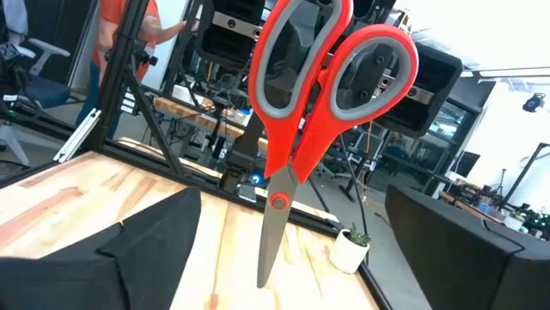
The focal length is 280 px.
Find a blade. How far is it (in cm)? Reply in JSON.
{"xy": [284, 184], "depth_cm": 13.9}
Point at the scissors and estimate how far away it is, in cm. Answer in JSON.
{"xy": [289, 166], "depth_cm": 13.6}
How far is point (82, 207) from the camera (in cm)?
49.6
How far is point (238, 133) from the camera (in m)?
1.69
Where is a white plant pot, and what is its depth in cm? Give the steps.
Location: (346, 257)
Edges: (335, 244), (362, 261)
Size in the image = sqrt((362 - 335)**2 + (261 - 244)**2) = 32 px
Real size ~ 7.2 cm
Distance = focal length * real size / size in the image = 280 * 7.2 / 32 = 63.0 cm
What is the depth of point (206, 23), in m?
0.20
